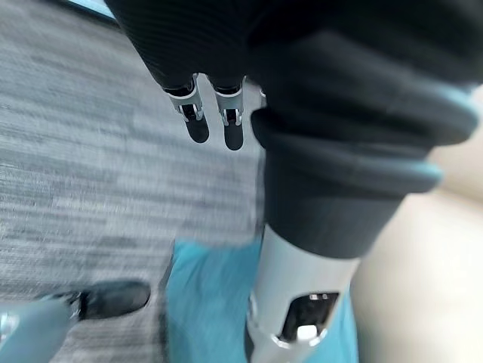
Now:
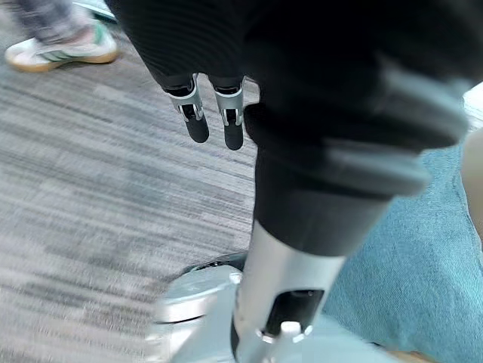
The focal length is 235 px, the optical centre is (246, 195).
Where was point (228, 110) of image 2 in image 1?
on the gripper
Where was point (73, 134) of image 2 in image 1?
out of view
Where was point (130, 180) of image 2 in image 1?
out of view
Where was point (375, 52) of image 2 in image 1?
on the gripper
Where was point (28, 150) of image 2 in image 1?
out of view
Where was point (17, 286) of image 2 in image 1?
out of view
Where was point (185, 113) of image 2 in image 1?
on the gripper
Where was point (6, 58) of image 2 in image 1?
out of view
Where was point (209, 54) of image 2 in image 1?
on the gripper
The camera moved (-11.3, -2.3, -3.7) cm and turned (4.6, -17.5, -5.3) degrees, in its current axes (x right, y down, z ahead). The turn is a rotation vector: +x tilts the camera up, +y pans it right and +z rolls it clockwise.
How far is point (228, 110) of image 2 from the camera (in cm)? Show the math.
Same point in image 1: it moves with the camera, so can't triangulate
Depth by eye ~ 16.7 cm
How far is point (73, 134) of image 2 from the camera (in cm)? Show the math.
Same point in image 1: out of view, so can't triangulate
Depth by eye ~ 60.4 cm
